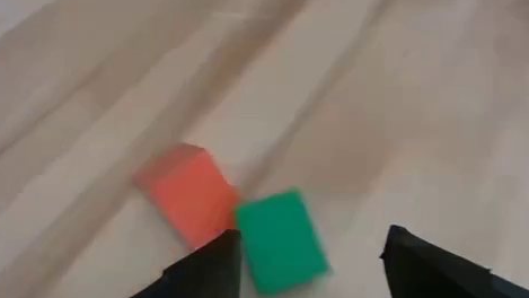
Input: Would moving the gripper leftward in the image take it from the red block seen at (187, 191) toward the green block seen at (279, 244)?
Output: no
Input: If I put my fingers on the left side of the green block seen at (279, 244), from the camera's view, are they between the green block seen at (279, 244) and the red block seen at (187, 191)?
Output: yes
